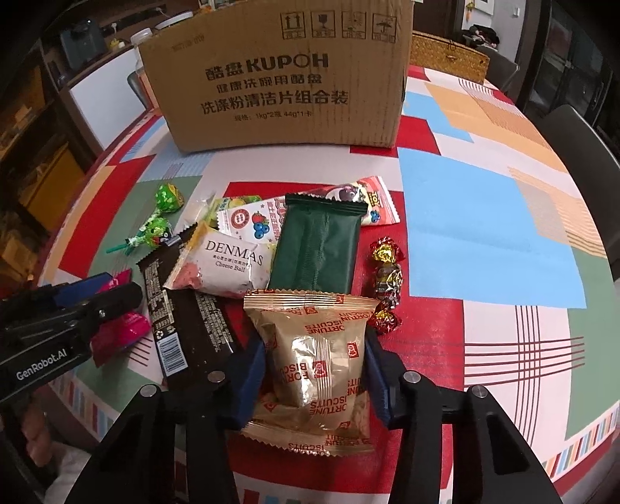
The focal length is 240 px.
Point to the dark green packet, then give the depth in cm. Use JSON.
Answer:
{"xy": [314, 248], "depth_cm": 14.0}

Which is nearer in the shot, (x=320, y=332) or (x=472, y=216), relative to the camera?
(x=320, y=332)

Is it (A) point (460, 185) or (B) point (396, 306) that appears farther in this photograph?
(A) point (460, 185)

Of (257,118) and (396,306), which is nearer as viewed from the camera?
(396,306)

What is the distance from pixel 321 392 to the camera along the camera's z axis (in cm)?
8.3

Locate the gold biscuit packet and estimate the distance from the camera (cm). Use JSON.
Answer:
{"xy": [316, 368], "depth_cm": 8.8}

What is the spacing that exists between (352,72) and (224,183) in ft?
0.480

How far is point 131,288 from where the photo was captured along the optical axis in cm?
12.4

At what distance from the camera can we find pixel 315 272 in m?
0.135

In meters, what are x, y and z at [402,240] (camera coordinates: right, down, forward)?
(0.063, -0.019, 0.160)

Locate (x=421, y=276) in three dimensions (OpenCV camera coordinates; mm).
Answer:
(71, 6, 147)

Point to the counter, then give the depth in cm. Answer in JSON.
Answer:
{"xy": [484, 233], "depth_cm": 15.9}

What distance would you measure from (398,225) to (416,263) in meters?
0.032

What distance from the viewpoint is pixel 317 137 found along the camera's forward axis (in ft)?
0.660

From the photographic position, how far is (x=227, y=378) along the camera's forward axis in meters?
0.074

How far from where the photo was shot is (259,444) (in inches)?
4.15

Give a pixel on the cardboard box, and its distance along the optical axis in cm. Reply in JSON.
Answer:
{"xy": [279, 74], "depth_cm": 14.3}

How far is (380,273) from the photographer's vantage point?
0.133 meters

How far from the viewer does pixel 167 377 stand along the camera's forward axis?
10.9cm

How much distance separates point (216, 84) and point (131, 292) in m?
0.180
